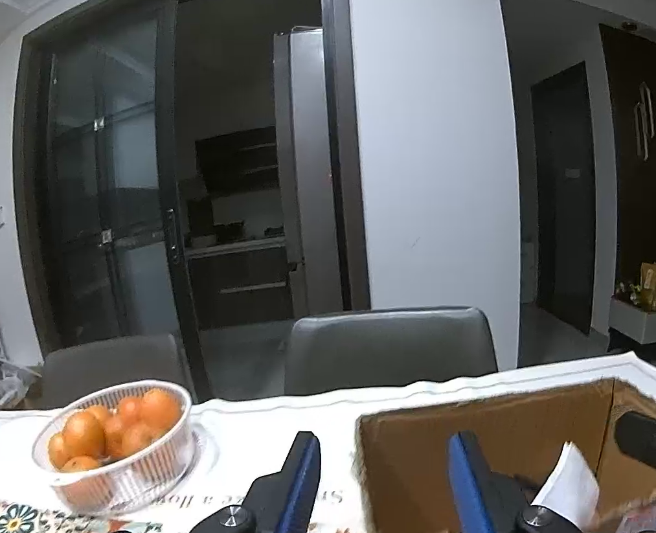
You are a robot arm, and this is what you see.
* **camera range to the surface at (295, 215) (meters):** 1.67
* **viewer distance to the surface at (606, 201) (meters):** 2.20
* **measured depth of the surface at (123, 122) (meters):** 1.49
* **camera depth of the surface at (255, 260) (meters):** 3.39
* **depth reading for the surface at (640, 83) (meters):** 1.90
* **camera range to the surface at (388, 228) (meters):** 1.41
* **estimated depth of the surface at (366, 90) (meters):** 1.34
